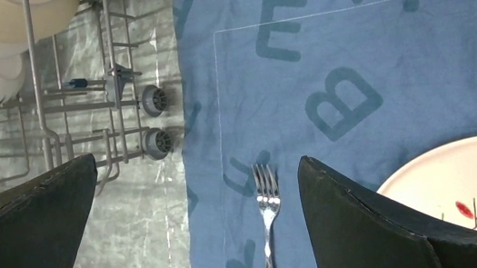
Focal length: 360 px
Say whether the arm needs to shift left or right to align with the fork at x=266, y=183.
right
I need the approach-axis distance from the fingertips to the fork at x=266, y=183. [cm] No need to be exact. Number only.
9
